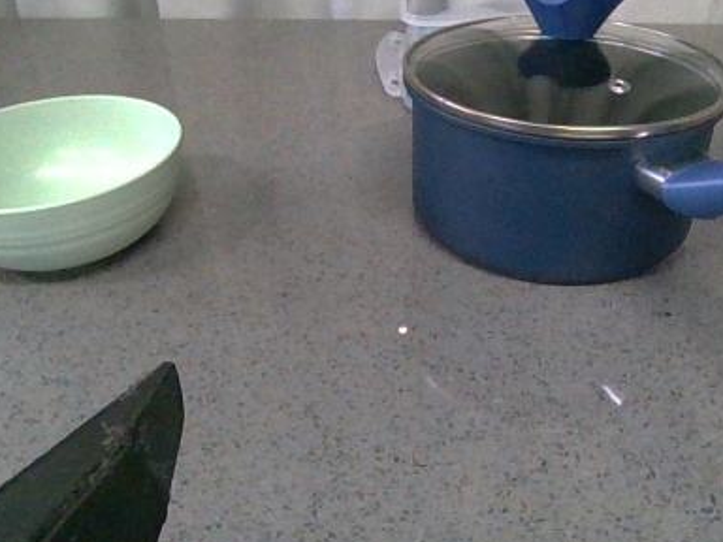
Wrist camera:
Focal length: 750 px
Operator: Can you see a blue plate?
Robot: no
Operator: What's the z-distance of the spot at (x=488, y=211) from the camera in centimeters? Round it. Number only.
Robot: 36
Operator: Point to a green bowl, then give the depth in centimeters.
Robot: (x=44, y=179), 45 centimeters
